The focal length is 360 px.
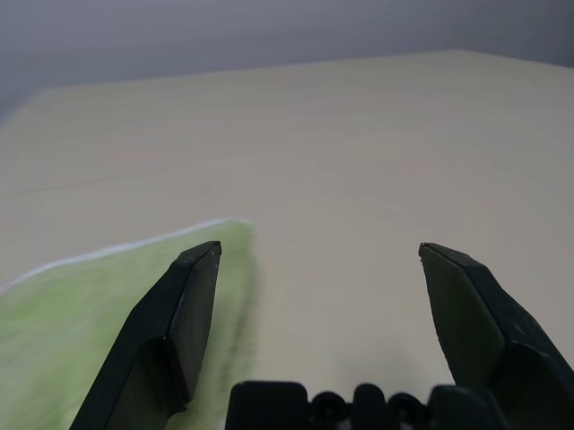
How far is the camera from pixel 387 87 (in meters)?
0.744

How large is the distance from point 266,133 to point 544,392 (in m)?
0.478

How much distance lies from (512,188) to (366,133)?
211 millimetres

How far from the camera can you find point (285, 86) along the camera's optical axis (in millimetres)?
774

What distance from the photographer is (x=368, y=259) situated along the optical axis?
10.36 inches

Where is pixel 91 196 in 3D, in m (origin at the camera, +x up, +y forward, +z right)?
(0.022, 0.361, -0.200)

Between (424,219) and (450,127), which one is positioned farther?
(450,127)

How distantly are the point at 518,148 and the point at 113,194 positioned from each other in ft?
1.573

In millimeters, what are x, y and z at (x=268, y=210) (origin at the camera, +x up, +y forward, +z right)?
(7, 328, -17)

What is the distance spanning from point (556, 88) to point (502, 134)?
1.186 feet

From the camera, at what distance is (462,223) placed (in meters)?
0.299

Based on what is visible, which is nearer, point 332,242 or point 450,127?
point 332,242

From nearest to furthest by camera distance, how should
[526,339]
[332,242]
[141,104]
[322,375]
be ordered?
[526,339], [322,375], [332,242], [141,104]

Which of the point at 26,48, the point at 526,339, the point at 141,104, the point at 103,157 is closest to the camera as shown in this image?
the point at 526,339

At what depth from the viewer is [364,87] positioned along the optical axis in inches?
29.54

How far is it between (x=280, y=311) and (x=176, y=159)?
0.286 meters

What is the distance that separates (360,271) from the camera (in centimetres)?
25.1

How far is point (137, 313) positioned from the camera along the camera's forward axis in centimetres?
8.0

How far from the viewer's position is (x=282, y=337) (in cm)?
20.6

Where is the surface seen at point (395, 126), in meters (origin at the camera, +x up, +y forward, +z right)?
(0.135, 0.523, 0.160)

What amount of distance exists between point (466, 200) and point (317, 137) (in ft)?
0.746

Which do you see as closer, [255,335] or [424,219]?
[255,335]

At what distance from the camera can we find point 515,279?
238 millimetres
